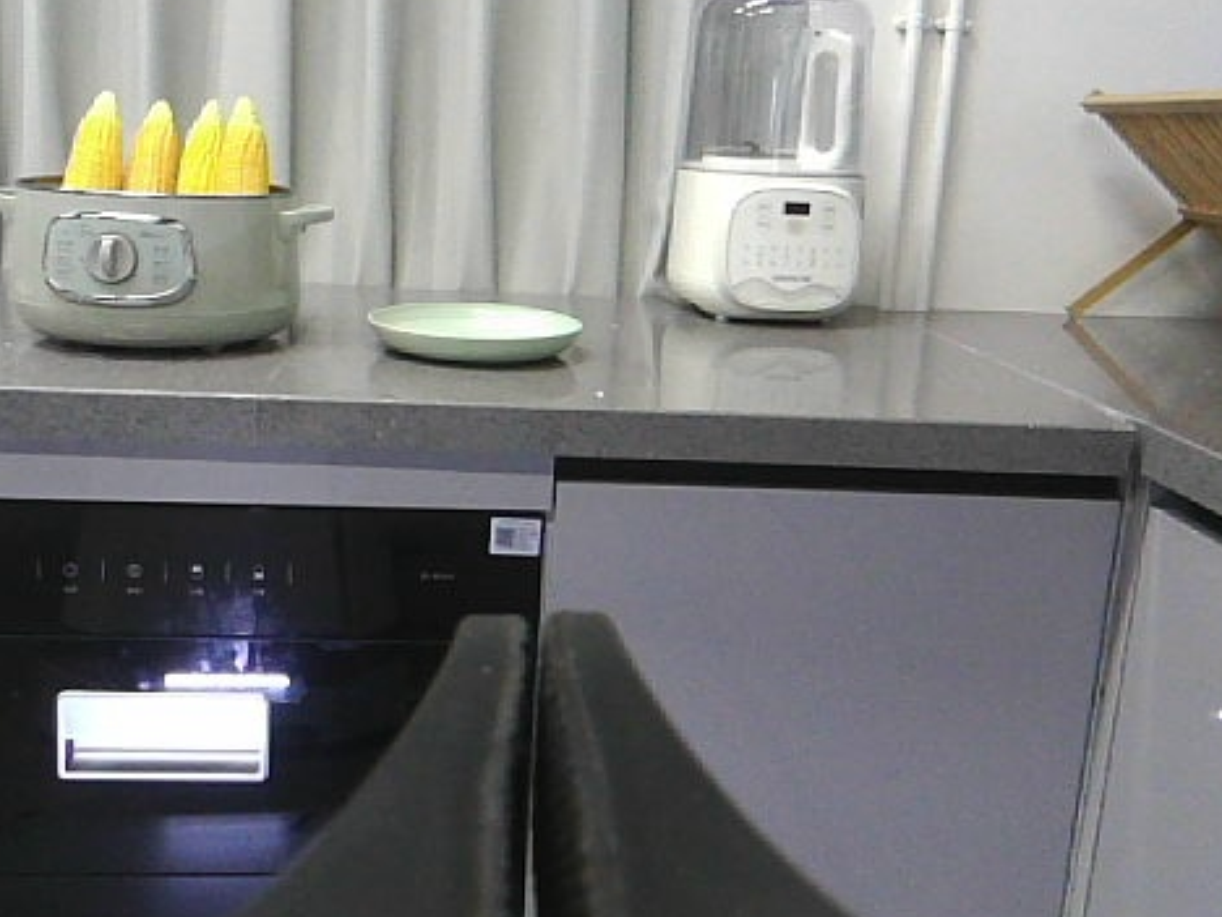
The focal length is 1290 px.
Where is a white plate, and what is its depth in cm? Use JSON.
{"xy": [497, 338], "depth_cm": 108.0}
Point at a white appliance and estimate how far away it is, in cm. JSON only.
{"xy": [768, 186], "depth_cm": 130.4}
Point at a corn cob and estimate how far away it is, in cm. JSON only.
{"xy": [97, 152], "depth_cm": 113.9}
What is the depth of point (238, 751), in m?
0.98
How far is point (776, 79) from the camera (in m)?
1.45
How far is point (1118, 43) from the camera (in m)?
1.59
